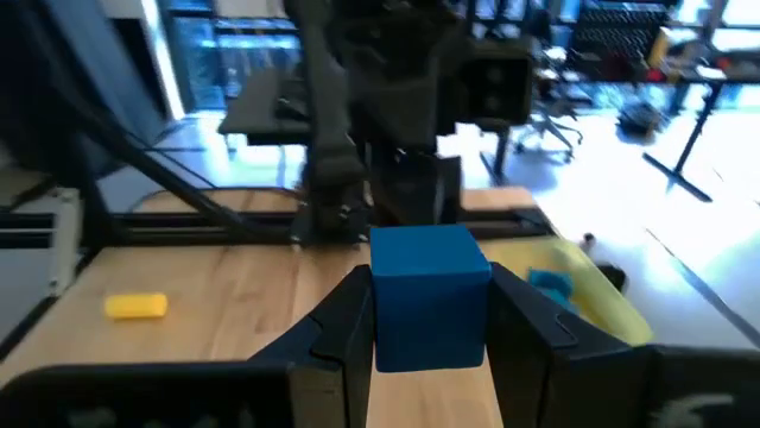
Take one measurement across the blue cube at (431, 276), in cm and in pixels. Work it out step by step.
Actual size ≈ 3.8 cm
Edges: (429, 226), (437, 368)
Apparent size = sqrt((437 - 429)^2 + (368 - 226)^2) = 142 px
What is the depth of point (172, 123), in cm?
333.0
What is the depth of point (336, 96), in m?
0.55
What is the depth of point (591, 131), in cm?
357.2
